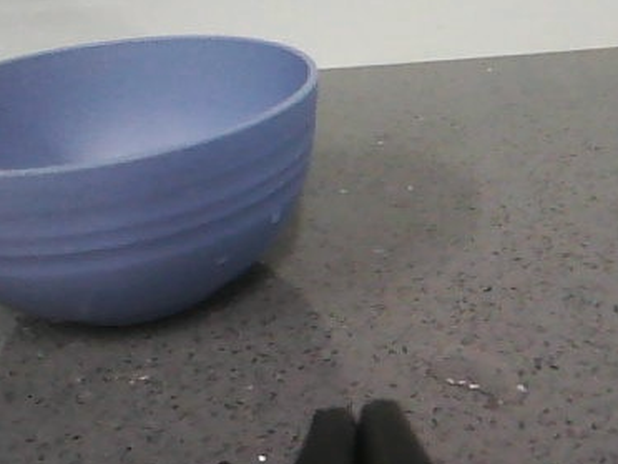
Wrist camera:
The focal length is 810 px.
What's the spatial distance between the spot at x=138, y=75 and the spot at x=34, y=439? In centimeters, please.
Roughly 17.4 centimetres
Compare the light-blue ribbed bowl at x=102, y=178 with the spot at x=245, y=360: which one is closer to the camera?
The light-blue ribbed bowl at x=102, y=178
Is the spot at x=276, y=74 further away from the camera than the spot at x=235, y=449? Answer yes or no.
Yes
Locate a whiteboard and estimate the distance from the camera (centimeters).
No whiteboard in view
